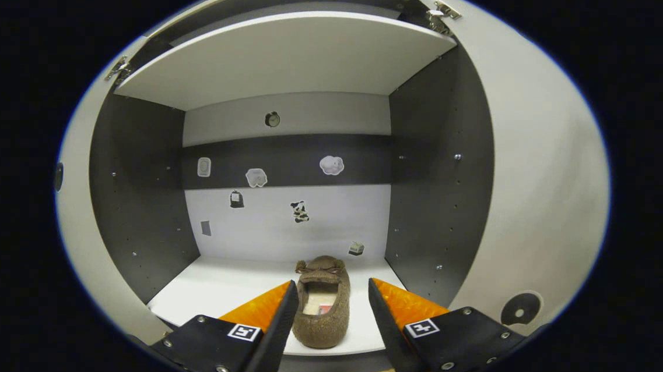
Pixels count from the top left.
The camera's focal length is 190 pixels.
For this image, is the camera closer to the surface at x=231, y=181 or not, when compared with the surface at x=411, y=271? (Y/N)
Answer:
N
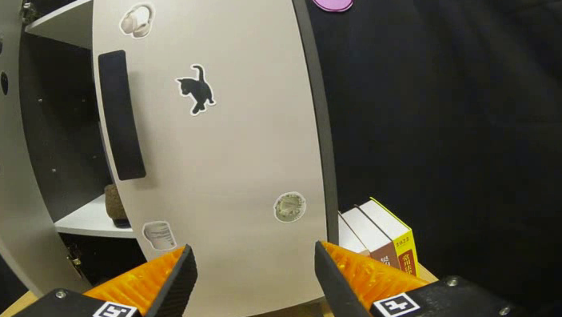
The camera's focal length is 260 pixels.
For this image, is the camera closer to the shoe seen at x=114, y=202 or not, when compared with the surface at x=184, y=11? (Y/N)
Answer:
N
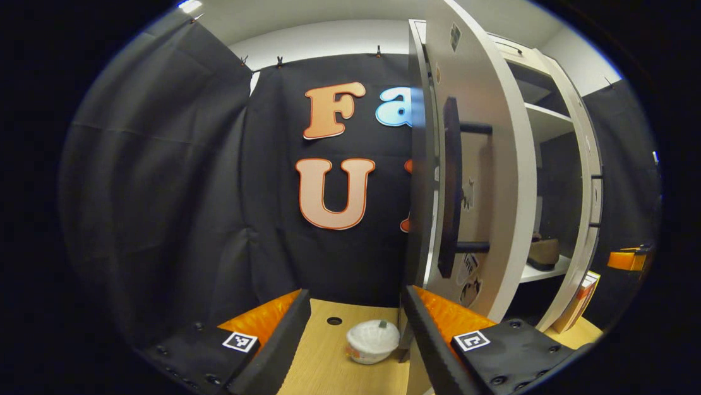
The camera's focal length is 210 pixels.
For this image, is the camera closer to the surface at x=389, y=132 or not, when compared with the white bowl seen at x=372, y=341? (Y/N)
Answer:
N
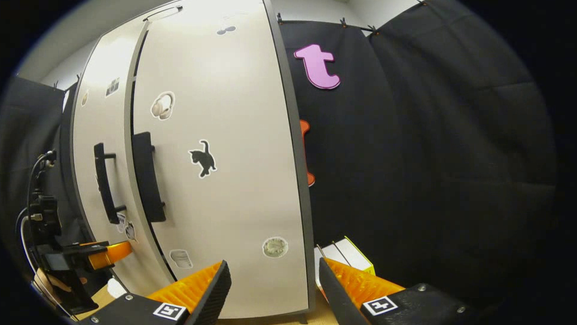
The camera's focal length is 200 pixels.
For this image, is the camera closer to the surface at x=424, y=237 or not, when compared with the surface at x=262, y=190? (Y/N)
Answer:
N
